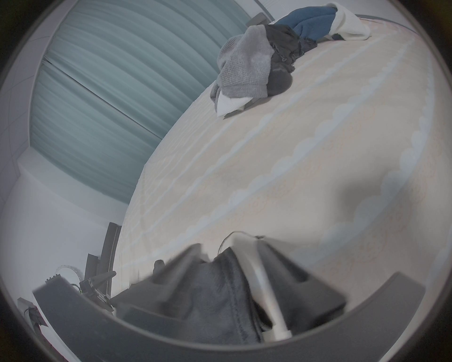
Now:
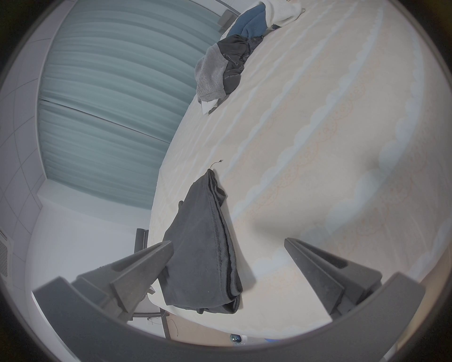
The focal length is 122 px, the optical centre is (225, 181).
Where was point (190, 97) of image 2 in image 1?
[197, 93]
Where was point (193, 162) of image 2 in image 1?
[186, 190]
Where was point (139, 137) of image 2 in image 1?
[131, 125]
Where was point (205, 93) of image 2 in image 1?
[234, 82]
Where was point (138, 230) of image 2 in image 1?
[110, 224]
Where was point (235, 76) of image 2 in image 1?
[286, 73]
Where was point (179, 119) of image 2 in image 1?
[178, 116]
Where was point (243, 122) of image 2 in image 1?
[332, 170]
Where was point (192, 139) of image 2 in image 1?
[191, 148]
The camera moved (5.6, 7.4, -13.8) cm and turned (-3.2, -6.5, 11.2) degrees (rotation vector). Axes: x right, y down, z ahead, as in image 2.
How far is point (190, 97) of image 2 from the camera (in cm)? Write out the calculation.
Match in image 1: (197, 93)
Lens distortion: too large to triangulate
Estimated depth ≈ 125.0 cm
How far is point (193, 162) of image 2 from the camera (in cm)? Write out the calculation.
Match in image 1: (186, 190)
Lens distortion: small
Corrected for the turn = (186, 190) rotated by (3.2, 6.5, -11.2) degrees = (203, 189)
Parallax in y = 189 - 162 = 27 px
Pixels from centre = 189 - 181 = 8 px
Depth = (focal length × move down - pixels from centre × move ahead) / parallax = (122 × 7.4 - 8 × (-13.8)) / 27 = (902.8 - (-110.4)) / 27 = 1013.2 / 27 = 37.5 cm
